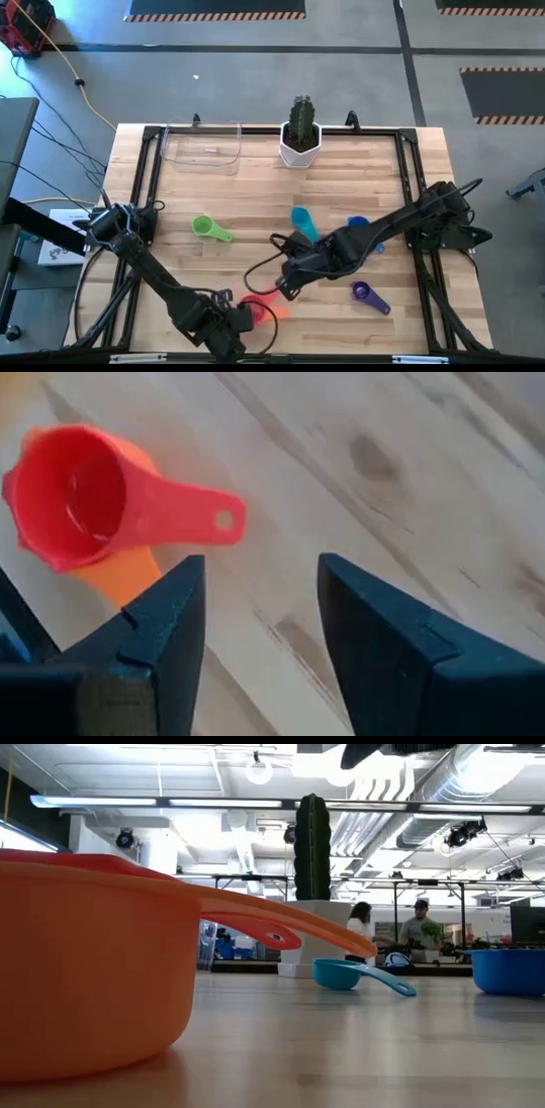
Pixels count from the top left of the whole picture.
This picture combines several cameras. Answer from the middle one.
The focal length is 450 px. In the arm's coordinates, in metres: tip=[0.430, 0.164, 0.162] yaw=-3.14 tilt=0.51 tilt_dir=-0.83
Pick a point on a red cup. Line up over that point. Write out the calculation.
Red cup: at (79, 495)
Going straight down, the gripper lands at: (342, 529)
Gap right in the picture ≈ -0.164 m
Gap up in the picture ≈ 0.020 m
Picture right, in the arm's axes = (cos(yaw), sin(yaw)) = (cos(-3.14), sin(-3.14)) = (-1.000, -0.002)
Picture up, in the arm's axes = (-sin(yaw), cos(yaw)) = (0.002, -1.000)
Move = gap right × picture right + gap up × picture up = -0.164 × (-1.000, -0.002) + 0.020 × (0.002, -1.000) = (0.164, -0.020) m
Target = tip + move = (0.430, 0.164) + (0.164, -0.020) = (0.594, 0.144) m
Distance to move = √(0.164² + (-0.020)²) = 0.165 m
Lined up before moving (within 0.02 m)? 0.165 ≥ 0.02, so no
